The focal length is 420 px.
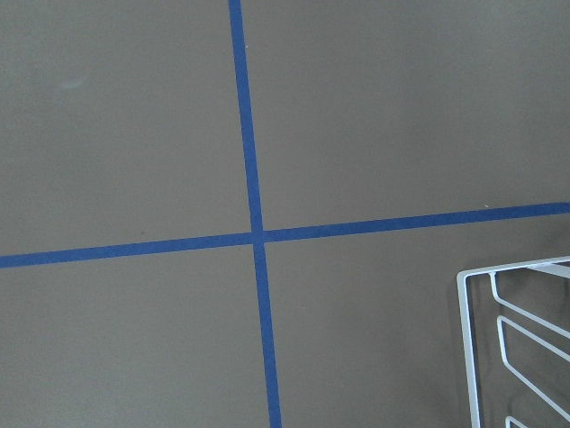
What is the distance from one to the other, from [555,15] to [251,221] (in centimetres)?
31.3

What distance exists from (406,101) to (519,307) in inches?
8.00

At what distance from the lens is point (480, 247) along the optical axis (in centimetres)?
36.1

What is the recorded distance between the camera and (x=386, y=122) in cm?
35.7

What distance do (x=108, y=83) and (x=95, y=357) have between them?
0.772ft

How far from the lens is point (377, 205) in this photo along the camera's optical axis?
14.14 inches

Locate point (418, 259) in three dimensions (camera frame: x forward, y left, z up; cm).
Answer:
(36.1, -11.5, -3.9)

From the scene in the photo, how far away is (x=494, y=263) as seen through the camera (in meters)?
0.361

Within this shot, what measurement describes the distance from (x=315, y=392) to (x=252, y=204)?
172 millimetres

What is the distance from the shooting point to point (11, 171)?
0.356m

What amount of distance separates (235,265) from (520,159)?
26.1 cm

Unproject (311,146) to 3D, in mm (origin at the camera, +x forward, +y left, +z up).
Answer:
(357, -22, 58)

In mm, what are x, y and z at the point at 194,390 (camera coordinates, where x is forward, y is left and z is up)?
(361, 79, -153)

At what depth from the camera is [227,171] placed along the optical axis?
0.357m

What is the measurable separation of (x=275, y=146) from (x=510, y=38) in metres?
0.220

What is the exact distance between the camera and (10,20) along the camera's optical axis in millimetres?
352

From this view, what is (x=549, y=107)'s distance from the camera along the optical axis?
358mm

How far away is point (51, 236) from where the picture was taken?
14.08 inches
